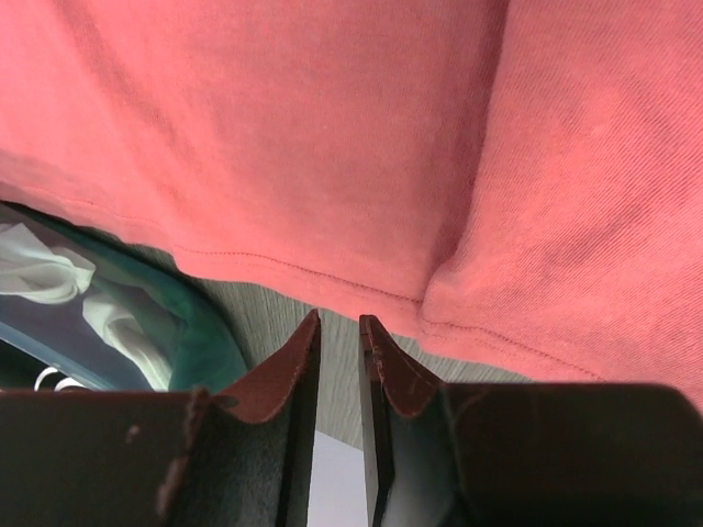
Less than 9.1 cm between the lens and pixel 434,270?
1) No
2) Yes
1
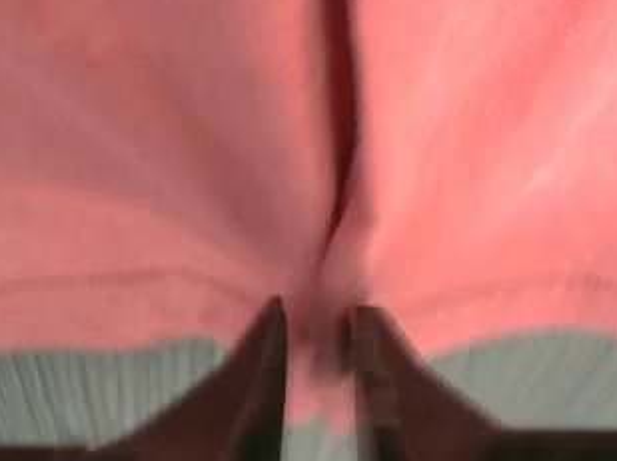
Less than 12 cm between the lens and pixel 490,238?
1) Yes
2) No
2
